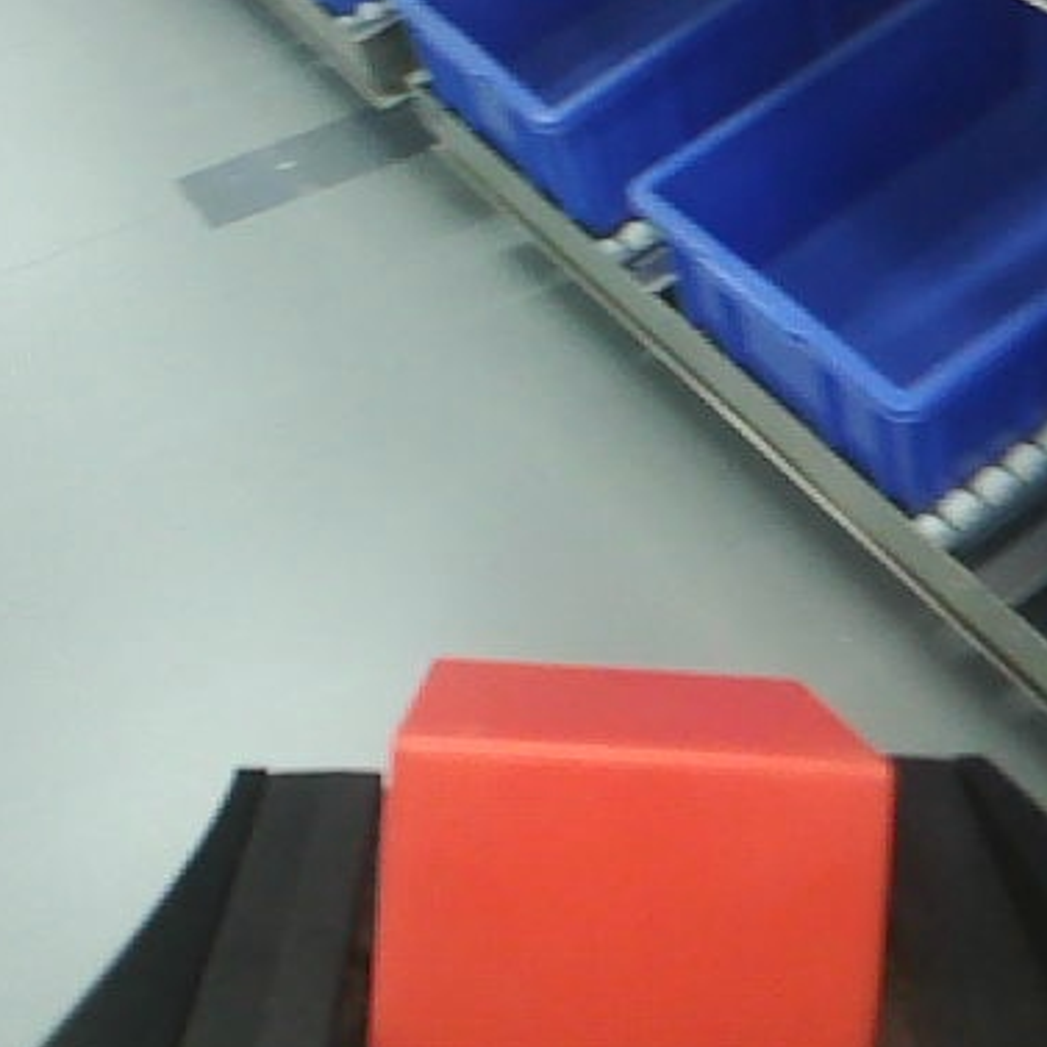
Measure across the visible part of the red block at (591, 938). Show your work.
Actual size ~ 3.5 cm
Endpoints: (377, 926), (882, 956)
Size in the image = sqrt((882 - 377)**2 + (956 - 926)**2) = 506 px
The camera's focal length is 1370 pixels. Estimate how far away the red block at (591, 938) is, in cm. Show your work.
Depth = focal length * actual size / size in the image = 1370 * 3.5 / 506 = 9.5 cm
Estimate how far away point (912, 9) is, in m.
1.250
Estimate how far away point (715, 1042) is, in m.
0.096
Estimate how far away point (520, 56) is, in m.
1.519
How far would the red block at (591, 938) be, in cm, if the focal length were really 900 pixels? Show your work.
Depth = focal length * actual size / size in the image = 900 * 3.5 / 506 = 6.2 cm
